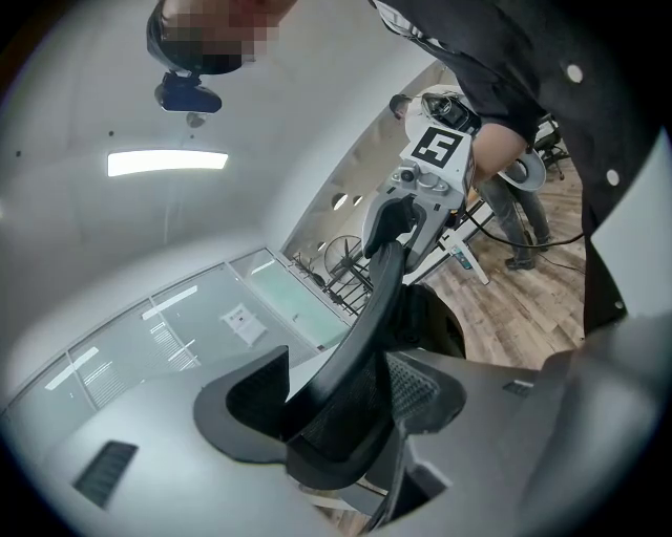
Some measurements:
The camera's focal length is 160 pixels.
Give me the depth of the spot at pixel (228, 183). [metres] It's roughly 2.057 metres from the lens.
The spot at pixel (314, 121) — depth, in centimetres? About 182.5 centimetres from the camera.
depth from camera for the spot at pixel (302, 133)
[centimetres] 194.1 centimetres.
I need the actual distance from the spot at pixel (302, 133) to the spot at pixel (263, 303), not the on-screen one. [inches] About 99.8 inches, straight-line.
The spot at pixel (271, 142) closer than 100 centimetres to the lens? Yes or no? No
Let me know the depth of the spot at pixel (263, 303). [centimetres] The depth is 193.5 centimetres.
